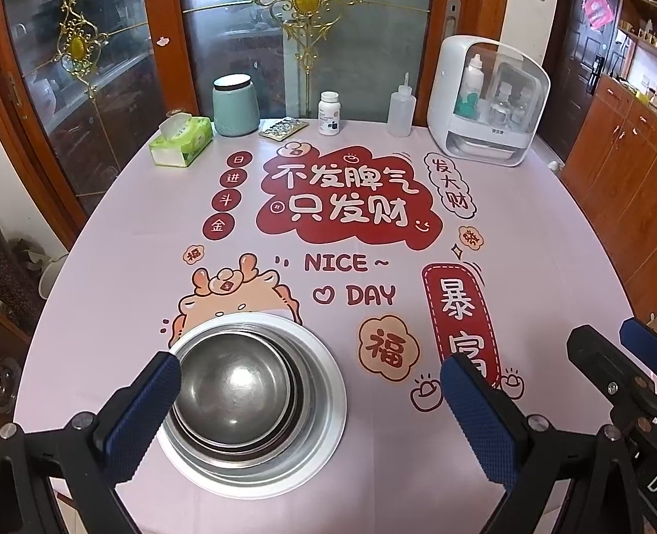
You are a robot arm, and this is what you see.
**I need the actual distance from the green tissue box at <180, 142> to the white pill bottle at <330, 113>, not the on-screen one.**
0.340 m.

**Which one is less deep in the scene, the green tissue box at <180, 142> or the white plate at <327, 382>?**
The white plate.

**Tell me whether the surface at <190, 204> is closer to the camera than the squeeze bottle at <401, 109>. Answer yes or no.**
Yes.

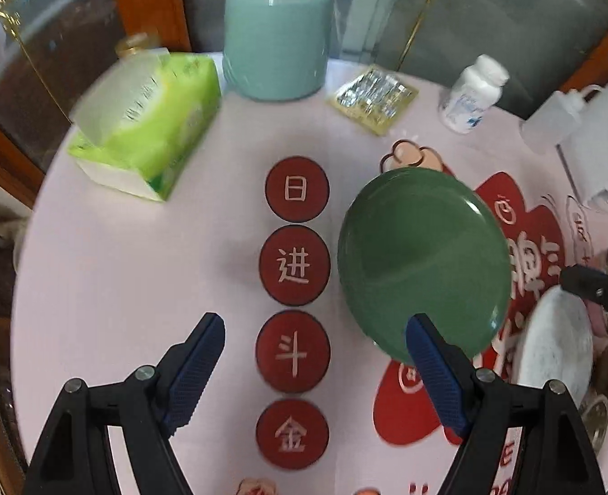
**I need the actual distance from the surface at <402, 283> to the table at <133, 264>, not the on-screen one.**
0.224 m.

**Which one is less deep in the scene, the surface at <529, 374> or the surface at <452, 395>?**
The surface at <452, 395>.

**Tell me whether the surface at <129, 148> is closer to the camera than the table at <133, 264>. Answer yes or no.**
Yes.

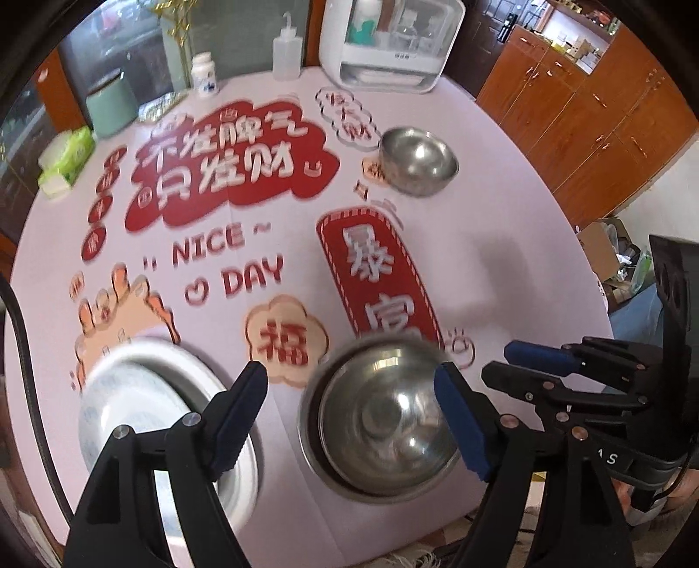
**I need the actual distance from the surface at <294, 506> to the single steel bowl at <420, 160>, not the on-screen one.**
0.447 m.

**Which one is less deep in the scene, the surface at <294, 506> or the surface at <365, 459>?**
The surface at <365, 459>.

